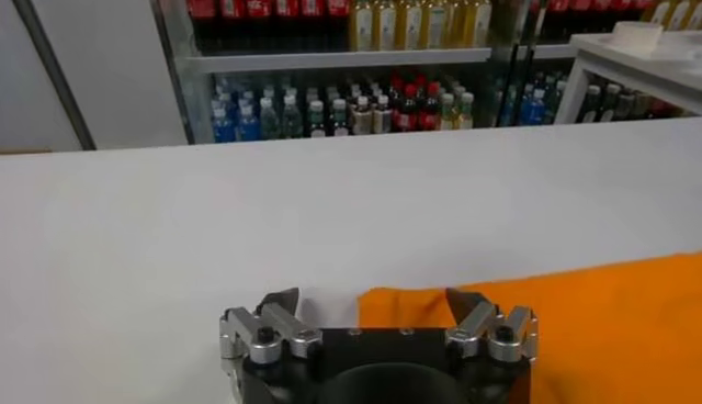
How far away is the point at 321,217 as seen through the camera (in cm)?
30.5

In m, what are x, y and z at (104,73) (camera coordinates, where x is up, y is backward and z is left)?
(0.545, -1.451, 0.999)

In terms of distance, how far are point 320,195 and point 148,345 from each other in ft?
0.578

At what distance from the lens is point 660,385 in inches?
7.42

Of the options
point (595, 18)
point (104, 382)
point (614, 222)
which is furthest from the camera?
point (595, 18)

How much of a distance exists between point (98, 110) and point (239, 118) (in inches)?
34.15

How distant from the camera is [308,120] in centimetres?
114.2

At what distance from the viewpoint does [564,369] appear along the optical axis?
19.6 cm

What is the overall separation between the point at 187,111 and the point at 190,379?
91.7 cm

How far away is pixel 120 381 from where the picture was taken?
0.628 feet

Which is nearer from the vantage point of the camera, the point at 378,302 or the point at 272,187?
the point at 378,302

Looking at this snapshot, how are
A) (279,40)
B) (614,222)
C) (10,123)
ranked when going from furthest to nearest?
(10,123), (279,40), (614,222)

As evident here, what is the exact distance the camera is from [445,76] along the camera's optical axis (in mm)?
1309

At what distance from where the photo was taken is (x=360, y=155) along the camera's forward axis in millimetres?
387

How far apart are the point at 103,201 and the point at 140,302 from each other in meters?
0.139

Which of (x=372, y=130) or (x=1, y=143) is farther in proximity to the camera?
(x=1, y=143)

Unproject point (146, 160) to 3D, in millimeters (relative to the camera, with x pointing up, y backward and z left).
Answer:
(49, -375, 214)

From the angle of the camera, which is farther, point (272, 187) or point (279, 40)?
point (279, 40)

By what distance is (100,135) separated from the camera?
62.70 inches

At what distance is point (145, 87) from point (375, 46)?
103.8 cm

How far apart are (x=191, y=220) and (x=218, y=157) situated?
4.01 inches

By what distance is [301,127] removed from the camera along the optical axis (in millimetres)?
1136

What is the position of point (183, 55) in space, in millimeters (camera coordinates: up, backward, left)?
(401, -948, 442)
